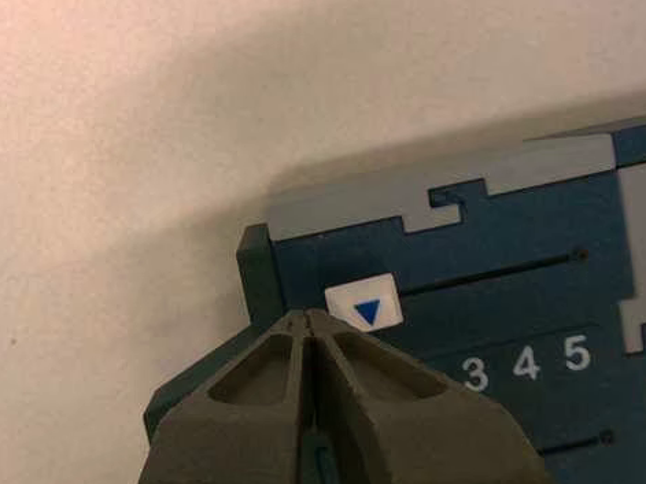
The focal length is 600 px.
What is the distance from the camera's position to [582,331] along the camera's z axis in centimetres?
17.8

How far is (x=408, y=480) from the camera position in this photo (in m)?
0.07

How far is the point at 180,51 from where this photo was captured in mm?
241

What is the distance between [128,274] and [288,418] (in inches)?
7.18

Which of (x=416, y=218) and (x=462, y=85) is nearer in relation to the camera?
(x=416, y=218)

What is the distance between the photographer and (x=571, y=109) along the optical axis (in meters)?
0.26

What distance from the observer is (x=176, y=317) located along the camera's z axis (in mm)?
253

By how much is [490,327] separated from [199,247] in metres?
0.13

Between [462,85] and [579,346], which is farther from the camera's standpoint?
[462,85]

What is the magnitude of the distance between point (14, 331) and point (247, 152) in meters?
0.13

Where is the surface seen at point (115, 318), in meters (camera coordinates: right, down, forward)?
(-0.090, 0.033, 0.250)

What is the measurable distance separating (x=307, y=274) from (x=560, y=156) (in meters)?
0.08

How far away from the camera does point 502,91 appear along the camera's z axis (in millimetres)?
255

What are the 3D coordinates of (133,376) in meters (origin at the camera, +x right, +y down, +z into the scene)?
(-0.083, 0.059, 0.254)

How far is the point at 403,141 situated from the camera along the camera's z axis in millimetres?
253

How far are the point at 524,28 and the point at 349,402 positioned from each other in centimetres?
21.0

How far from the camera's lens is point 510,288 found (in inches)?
6.85

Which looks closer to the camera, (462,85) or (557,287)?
(557,287)

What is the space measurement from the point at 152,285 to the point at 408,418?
7.37 inches

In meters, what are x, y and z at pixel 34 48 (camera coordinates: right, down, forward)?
(-0.119, -0.080, 0.235)

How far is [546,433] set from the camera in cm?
18.0
